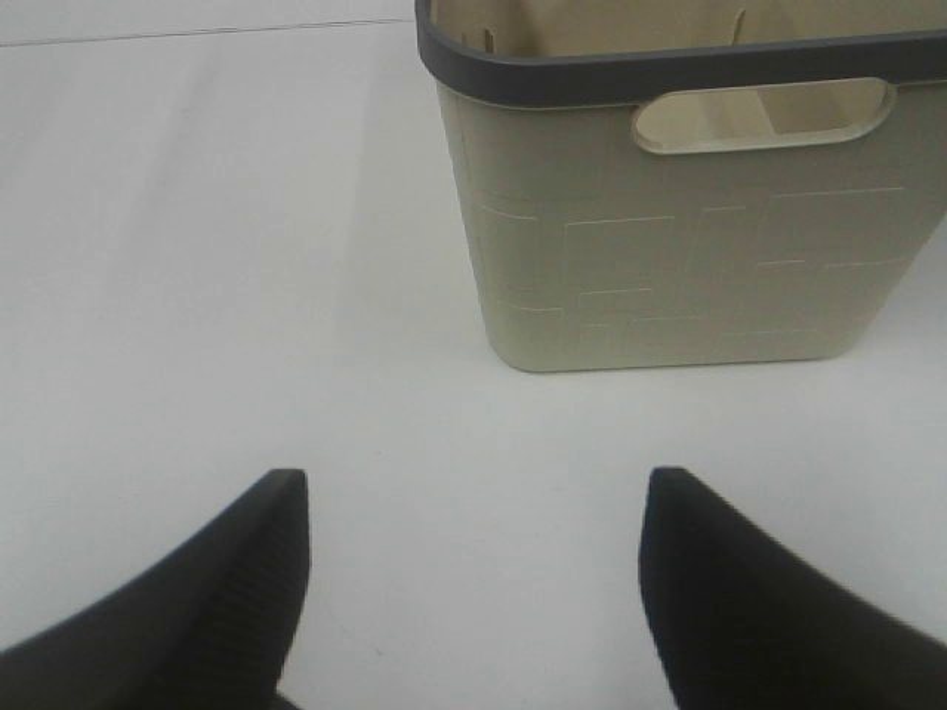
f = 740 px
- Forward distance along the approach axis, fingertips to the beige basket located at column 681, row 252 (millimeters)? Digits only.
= 216
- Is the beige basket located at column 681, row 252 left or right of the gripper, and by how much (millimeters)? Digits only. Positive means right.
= +96
